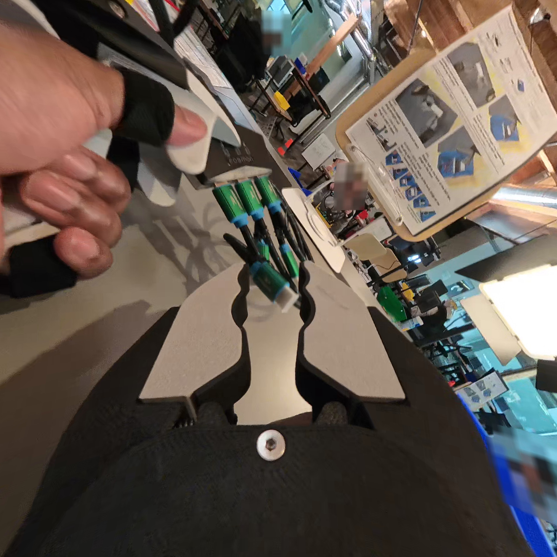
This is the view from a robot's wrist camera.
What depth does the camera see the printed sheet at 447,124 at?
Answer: 49.9cm.
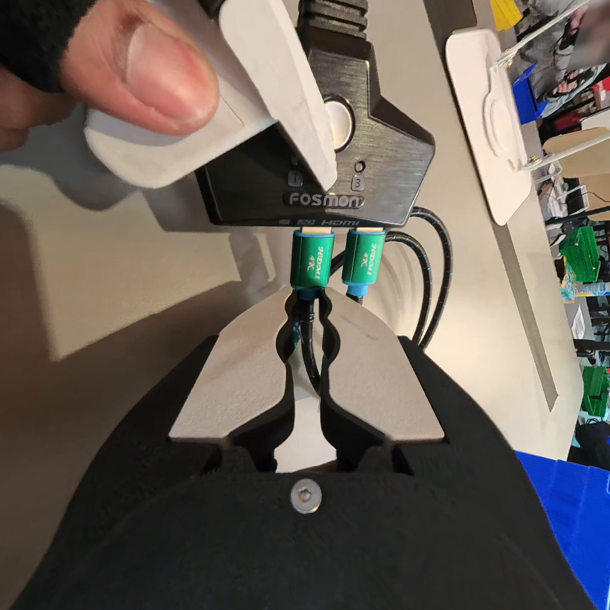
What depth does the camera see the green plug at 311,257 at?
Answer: 12.0cm.
